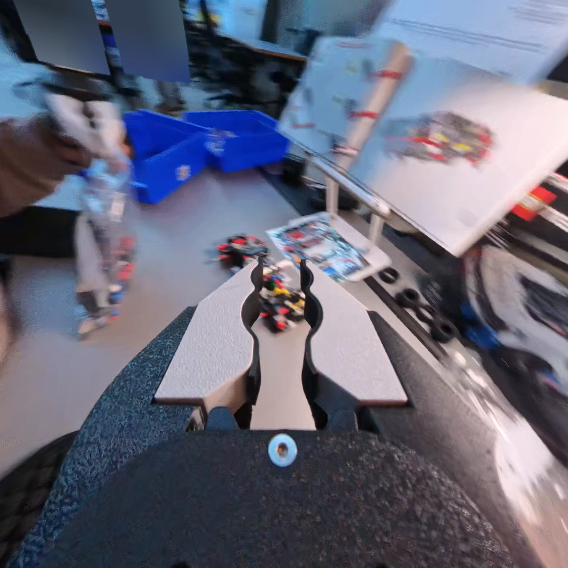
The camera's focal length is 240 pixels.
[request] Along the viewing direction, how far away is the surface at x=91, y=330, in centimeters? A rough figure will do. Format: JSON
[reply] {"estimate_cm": 34}
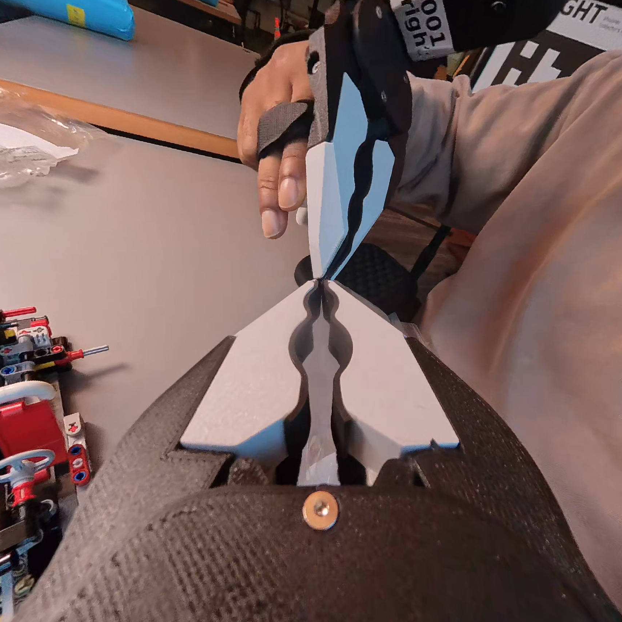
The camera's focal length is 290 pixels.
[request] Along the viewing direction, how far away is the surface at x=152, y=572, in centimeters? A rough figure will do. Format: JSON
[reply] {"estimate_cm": 4}
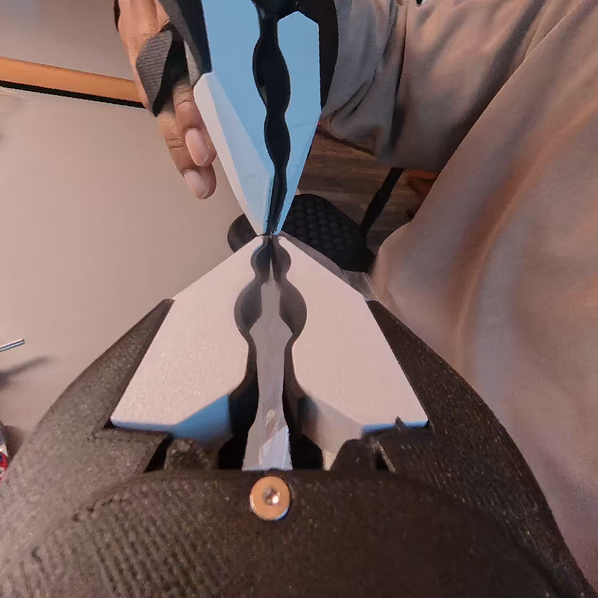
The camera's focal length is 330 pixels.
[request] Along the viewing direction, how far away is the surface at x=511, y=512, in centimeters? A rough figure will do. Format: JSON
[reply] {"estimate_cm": 6}
